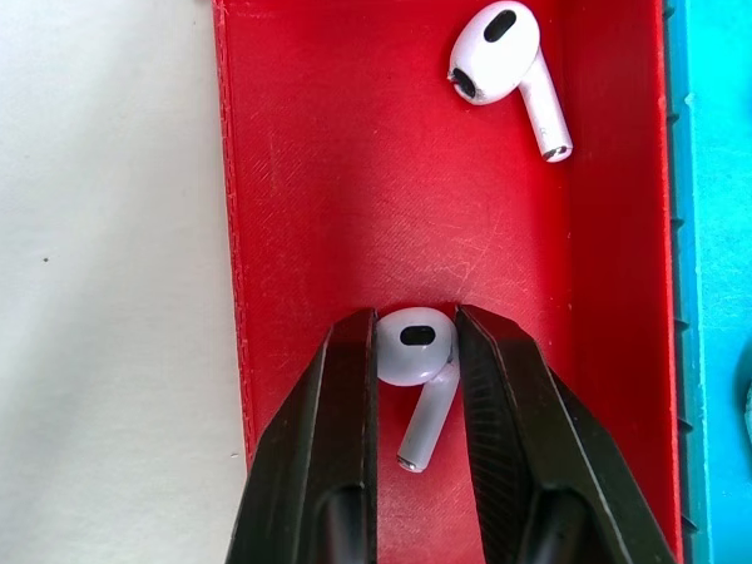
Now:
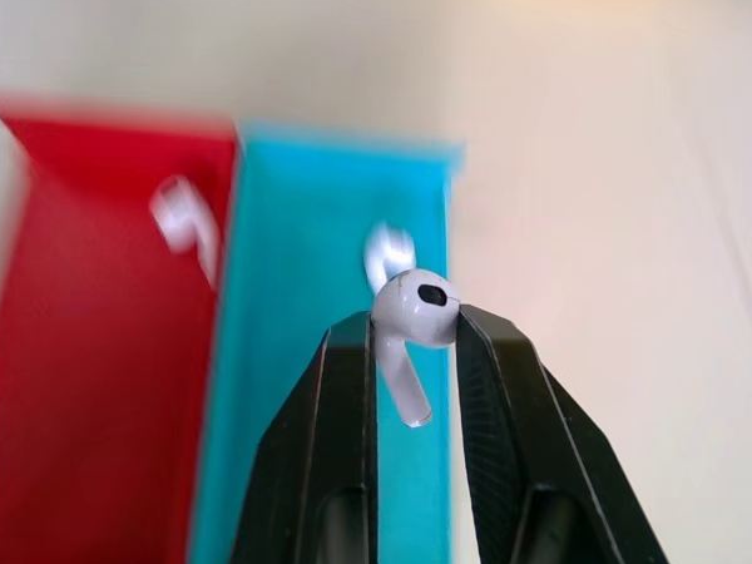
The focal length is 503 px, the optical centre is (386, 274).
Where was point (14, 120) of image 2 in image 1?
out of view
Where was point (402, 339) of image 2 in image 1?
moved
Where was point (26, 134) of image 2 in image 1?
out of view
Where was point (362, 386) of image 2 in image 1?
on the gripper
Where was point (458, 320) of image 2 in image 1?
on the gripper
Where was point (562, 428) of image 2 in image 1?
on the gripper
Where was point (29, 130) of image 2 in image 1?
out of view
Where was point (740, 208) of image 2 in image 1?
out of view
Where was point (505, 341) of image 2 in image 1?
on the gripper
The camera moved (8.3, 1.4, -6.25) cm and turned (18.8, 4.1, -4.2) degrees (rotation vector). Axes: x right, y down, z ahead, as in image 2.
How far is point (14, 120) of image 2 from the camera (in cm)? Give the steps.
In image 1: out of view, so can't triangulate
Depth by eye ≈ 16.1 cm
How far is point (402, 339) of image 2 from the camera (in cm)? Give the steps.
In image 1: it moved, so can't triangulate
Depth by eye ≈ 9.9 cm
